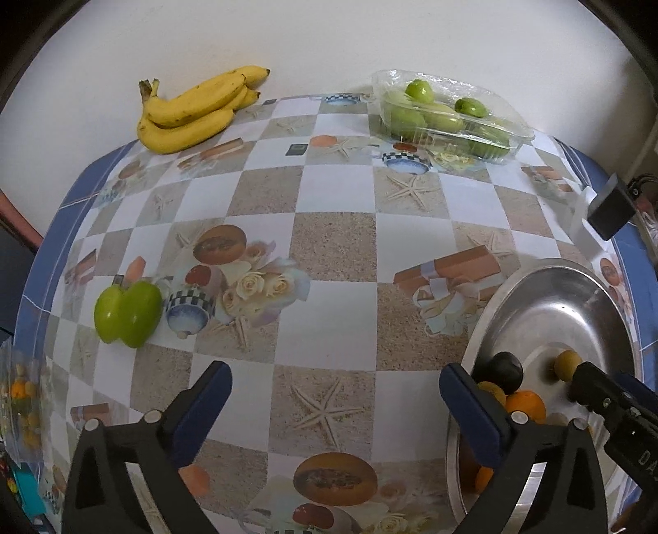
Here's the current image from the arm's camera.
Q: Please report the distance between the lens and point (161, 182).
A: Roughly 24.8 centimeters.
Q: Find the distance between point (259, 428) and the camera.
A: Roughly 14.4 centimeters.
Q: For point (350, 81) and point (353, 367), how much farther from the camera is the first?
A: Roughly 13.0 centimeters.
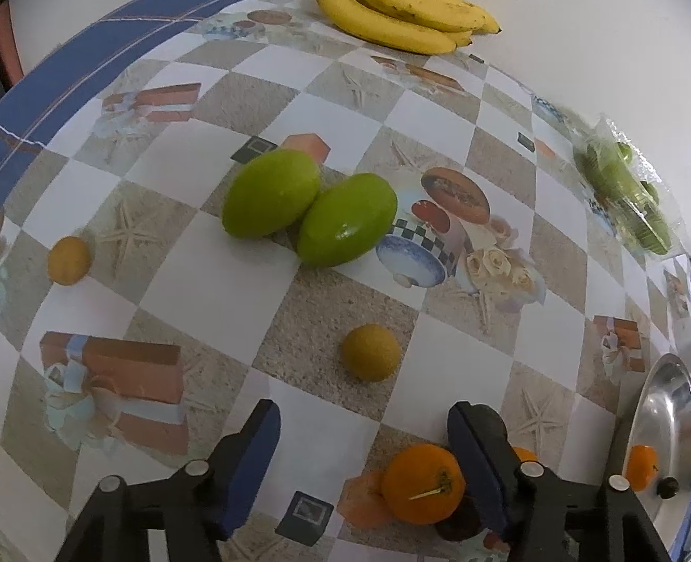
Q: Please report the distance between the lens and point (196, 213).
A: Roughly 16.0 centimeters.
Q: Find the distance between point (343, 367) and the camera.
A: Roughly 14.7 centimeters.
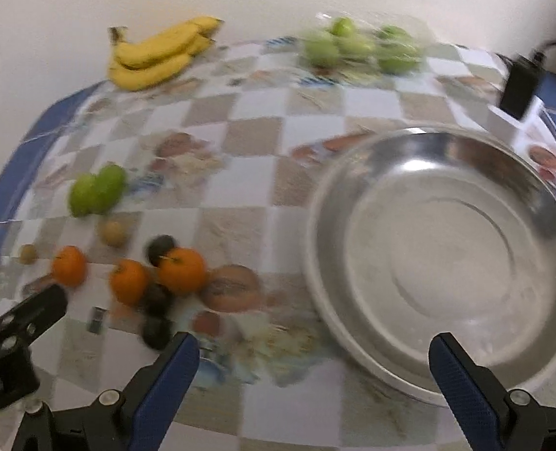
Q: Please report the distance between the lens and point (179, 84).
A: Roughly 42.7 centimeters.
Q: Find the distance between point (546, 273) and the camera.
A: Roughly 17.2 centimeters.
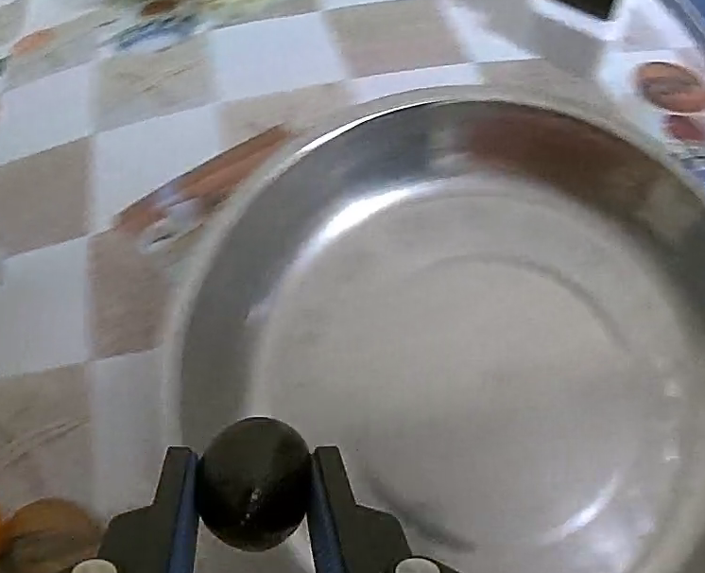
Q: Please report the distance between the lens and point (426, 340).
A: Roughly 21.7 centimeters.
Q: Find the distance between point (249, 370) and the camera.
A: Roughly 20.8 centimeters.
